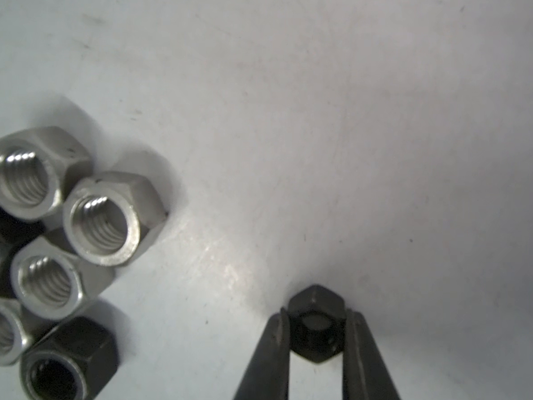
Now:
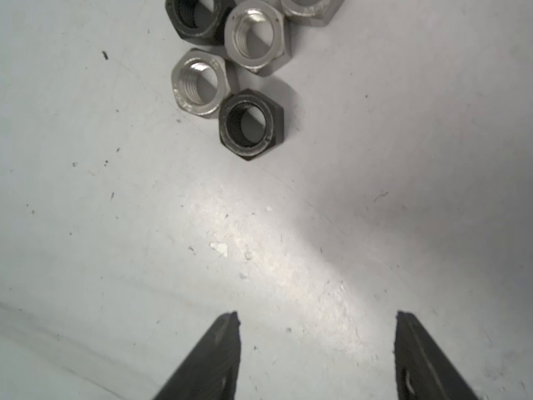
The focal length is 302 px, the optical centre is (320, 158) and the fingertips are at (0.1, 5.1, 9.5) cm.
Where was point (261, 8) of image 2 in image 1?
[50, 256]
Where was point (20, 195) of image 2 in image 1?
out of view
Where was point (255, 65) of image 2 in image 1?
[55, 315]
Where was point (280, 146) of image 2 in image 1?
[115, 374]
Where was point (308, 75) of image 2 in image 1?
[138, 297]
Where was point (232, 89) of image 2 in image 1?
[33, 336]
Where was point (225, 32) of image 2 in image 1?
[12, 278]
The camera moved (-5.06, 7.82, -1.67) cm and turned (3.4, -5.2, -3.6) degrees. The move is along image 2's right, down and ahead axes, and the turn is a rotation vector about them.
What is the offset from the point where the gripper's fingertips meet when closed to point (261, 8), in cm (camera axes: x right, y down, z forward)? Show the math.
In image 1: (50, 256)
Lens distortion: small
With the camera's turn undone = (50, 256) rotated by (-3.4, 5.2, 3.6) degrees = (86, 253)
Disparity in y = 253 − 8 = 245 px
Pixels from centre = 253 − 158 = 95 px
Depth = (focal length × move down − pixels from centre × move ahead) / disparity = (302 × 7.82 − 95 × (-1.67)) / 245 = (2361.64 − (-158.65)) / 245 = 2520.29 / 245 = 10.3 cm
Right of the camera ≈ -2.0 cm
Down from the camera ≈ -4.7 cm
From the fingertips = (right, down, depth) − fingertips = (-2.0, -4.7, 10.3) − (0.1, 5.1, 9.5) = (-2.1, -9.8, 0.8) cm
Would the fingertips close on that exact spot? no
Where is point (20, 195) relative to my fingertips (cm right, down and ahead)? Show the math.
In image 1: out of view, so can't triangulate
Estimated depth ≈ 15.0 cm
Right of the camera = (x − centre x) × depth / focal length = (20 − 320) × 15.0 / 302 = -14.9 cm
Down from the camera = (y − centre y) × depth / focal length = (195 − 158) × 15.0 / 302 = 1.8 cm
From the fingertips = (right, down, depth) − fingertips = (-14.9, 1.8, 15.0) − (0.1, 5.1, 9.5) = (-15.0, -3.3, 5.5) cm
Would the fingertips close on that exact spot? no
